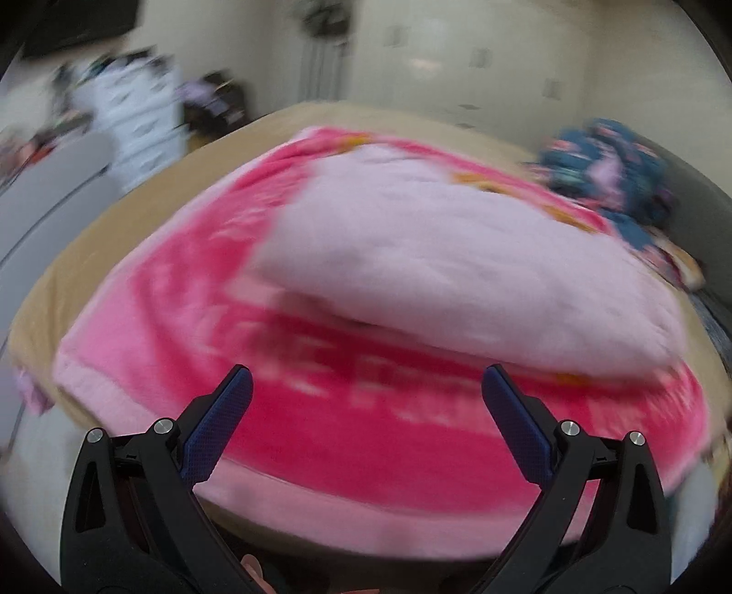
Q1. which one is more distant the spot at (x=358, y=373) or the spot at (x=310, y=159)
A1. The spot at (x=310, y=159)

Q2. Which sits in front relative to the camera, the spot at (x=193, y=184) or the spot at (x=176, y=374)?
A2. The spot at (x=176, y=374)

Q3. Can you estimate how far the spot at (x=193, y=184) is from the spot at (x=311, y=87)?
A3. 315.9 centimetres

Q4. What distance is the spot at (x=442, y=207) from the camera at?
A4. 26.5 centimetres

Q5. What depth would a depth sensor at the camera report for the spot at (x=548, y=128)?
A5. 211.6 centimetres

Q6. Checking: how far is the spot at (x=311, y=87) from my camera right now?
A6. 268.1 centimetres

